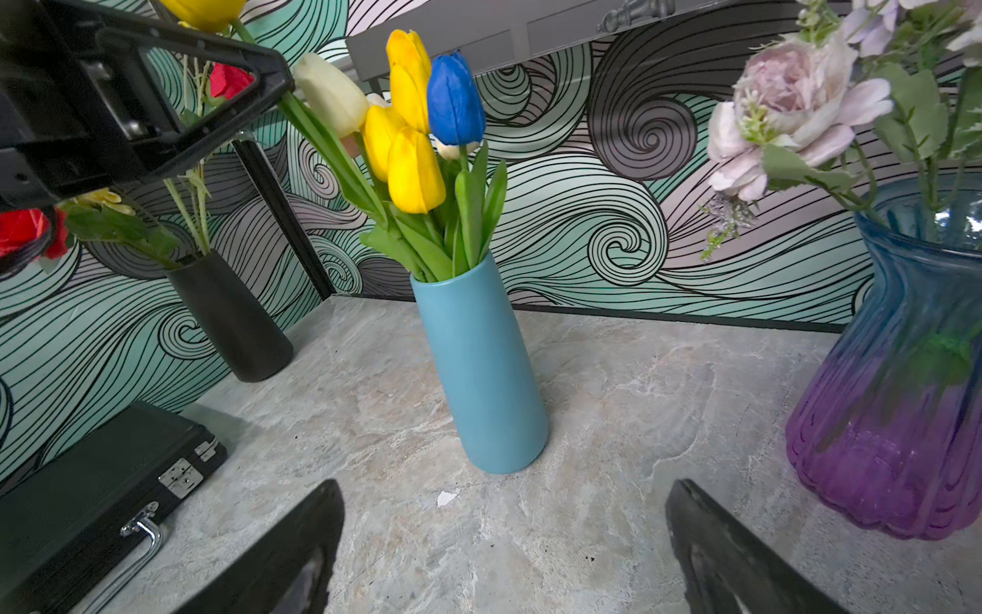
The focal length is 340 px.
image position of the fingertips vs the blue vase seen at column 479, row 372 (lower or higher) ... Lower.
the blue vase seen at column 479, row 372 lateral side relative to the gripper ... Left.
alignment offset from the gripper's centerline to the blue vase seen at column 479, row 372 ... Left by 1 inch, down by 4 inches.
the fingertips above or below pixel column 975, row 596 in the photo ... Above.
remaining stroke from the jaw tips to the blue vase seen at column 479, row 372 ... 7 inches.
